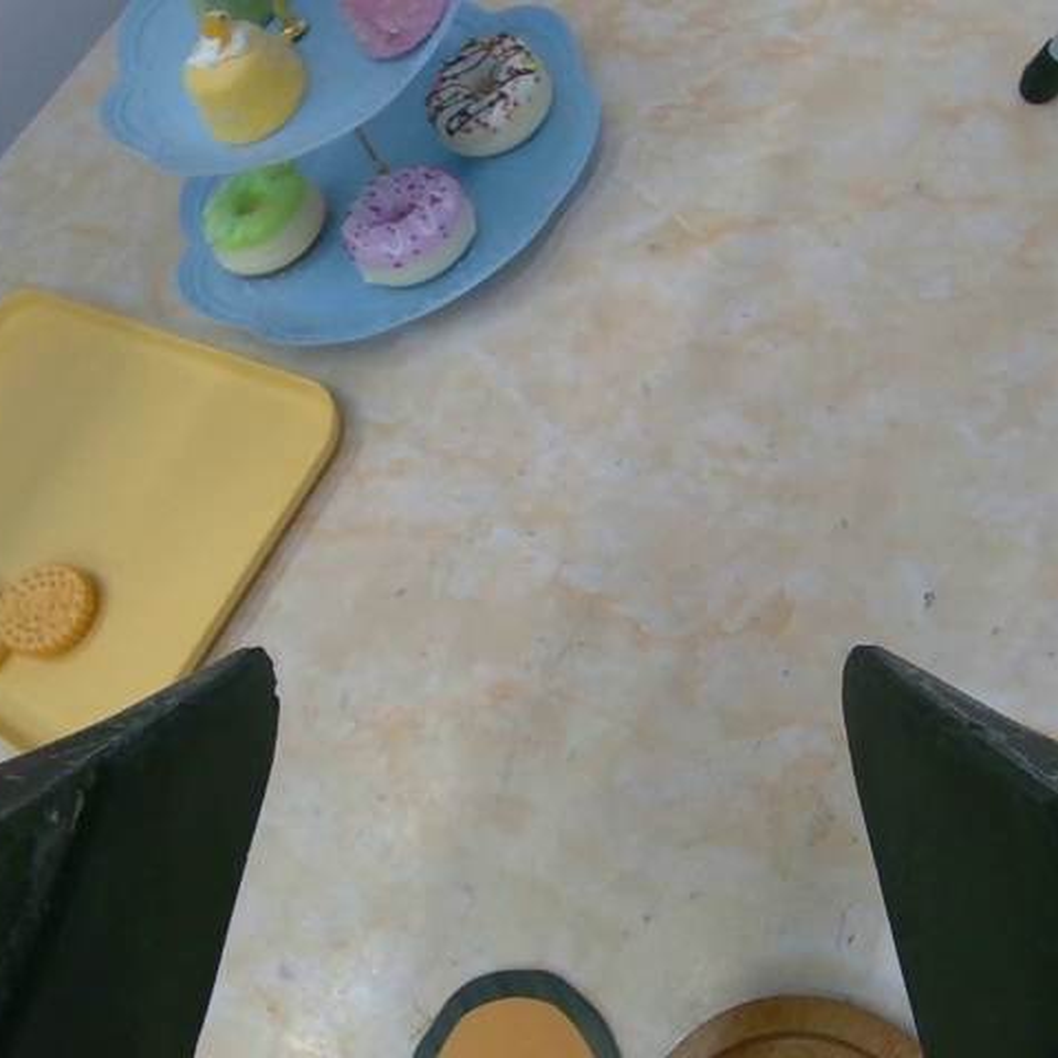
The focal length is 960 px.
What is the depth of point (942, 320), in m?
0.403
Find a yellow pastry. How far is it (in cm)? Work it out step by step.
Location: (243, 71)
Opposite edges: (185, 64), (297, 104)
Size in the image = sqrt((297 - 185)**2 + (104 - 64)**2) = 119 px
True size ~ 5.1 cm
Distance = focal length * true size / size in the image = 960 * 5.1 / 119 = 41.1 cm
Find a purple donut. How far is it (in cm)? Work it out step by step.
Location: (406, 210)
Opposite edges: (344, 246), (460, 188)
Size in the image = sqrt((460 - 344)**2 + (246 - 188)**2) = 130 px
True size ~ 6.7 cm
Distance = focal length * true size / size in the image = 960 * 6.7 / 130 = 49.5 cm
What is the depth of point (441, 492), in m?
0.442
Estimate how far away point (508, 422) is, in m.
0.449
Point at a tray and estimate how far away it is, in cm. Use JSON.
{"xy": [100, 446], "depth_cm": 52.4}
